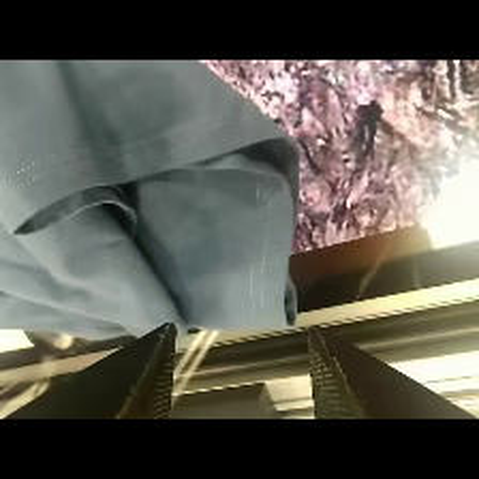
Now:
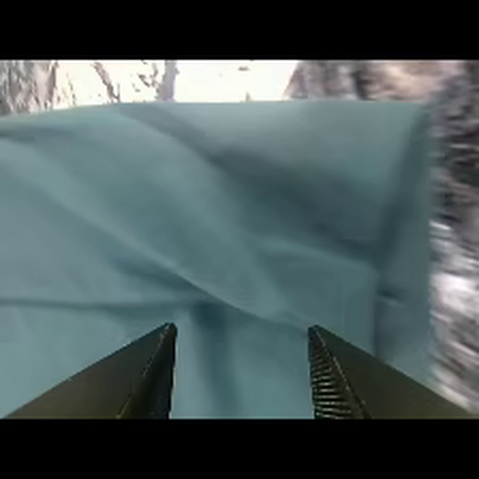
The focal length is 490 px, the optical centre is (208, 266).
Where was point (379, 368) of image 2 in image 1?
on the gripper
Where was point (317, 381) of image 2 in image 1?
on the gripper
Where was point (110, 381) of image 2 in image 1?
on the gripper
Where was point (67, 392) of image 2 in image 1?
on the gripper
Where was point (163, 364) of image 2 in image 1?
on the gripper
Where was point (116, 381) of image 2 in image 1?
on the gripper
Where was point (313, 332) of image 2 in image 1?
on the gripper
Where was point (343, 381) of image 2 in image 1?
on the gripper
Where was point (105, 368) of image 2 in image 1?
on the gripper
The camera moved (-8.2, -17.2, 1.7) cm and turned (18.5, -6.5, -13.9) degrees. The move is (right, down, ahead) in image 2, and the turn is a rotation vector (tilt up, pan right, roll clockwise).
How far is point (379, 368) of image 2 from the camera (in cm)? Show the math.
Match in image 1: it moves with the camera, so can't triangulate
Depth by eye ≈ 12.5 cm
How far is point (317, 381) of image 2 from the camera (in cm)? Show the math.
Match in image 1: it moves with the camera, so can't triangulate
Depth by eye ≈ 15.3 cm
